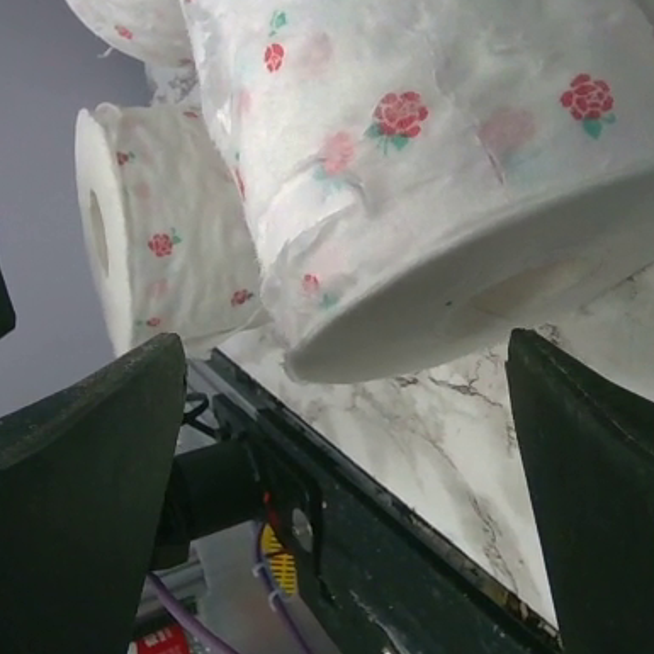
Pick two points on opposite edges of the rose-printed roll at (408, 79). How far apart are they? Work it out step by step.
Physical span ≈ 9.9 cm
Edges: (216, 140), (639, 7)
Apparent span = √((639 − 216)² + (140 − 7)²) = 443 px
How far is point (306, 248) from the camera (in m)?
0.128
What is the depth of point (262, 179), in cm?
14.2
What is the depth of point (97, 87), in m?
0.673
